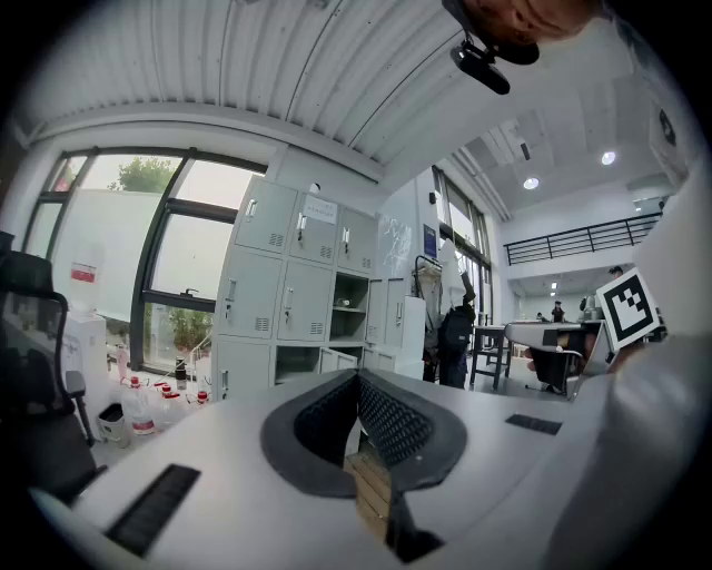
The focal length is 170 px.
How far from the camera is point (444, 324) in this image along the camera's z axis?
1496mm

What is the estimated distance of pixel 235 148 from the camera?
47.63 inches

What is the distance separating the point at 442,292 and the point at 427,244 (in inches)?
38.10

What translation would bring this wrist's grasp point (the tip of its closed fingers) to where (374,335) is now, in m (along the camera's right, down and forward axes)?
(0.113, 0.260, 0.928)

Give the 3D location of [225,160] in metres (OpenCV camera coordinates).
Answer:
(-1.394, -1.351, 1.275)

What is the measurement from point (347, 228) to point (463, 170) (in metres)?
4.69

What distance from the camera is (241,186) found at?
138.5 centimetres

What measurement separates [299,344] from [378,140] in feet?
6.84

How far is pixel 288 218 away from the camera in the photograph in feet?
2.91

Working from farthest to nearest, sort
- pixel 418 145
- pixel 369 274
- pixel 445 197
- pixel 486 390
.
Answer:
pixel 445 197
pixel 486 390
pixel 418 145
pixel 369 274

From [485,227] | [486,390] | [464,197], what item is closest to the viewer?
[486,390]

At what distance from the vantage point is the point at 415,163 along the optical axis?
1465 mm

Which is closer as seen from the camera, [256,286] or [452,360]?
[256,286]

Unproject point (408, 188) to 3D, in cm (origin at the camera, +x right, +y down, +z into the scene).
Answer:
(78.9, -144.5, 220.9)

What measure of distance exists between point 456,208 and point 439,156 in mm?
3061

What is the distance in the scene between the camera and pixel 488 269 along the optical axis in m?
4.38

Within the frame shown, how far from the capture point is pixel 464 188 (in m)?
4.04

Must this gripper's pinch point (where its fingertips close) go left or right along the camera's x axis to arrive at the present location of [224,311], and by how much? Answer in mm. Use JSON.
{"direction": "left", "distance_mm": 638}

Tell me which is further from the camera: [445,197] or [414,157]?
[445,197]

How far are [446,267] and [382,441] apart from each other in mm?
1752

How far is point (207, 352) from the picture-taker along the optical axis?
1.10 metres

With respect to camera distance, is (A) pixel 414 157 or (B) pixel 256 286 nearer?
(B) pixel 256 286

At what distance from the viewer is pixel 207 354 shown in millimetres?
1095

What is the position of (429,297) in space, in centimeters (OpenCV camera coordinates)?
(85.2, 12.9, 181.7)

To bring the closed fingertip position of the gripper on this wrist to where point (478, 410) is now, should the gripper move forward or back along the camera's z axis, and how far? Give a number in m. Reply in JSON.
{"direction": "back", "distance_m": 0.058}

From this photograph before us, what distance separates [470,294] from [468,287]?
0.07 meters

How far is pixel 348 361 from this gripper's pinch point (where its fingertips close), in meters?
0.73
